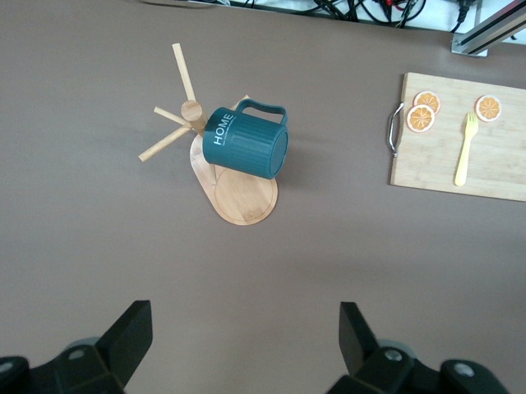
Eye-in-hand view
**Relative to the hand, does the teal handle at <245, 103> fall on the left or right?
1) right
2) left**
2

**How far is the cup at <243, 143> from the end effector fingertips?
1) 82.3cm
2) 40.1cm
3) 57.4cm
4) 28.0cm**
4

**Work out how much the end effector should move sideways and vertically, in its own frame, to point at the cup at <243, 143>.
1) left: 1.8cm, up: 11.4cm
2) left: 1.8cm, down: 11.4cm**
1

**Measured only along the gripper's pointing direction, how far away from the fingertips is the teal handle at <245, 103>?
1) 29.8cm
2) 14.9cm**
1

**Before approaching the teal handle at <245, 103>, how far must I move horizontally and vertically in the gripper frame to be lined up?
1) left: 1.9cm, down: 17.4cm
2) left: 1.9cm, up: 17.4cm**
2

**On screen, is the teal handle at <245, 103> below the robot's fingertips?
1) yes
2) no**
2

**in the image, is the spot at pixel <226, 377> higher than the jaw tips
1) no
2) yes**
1

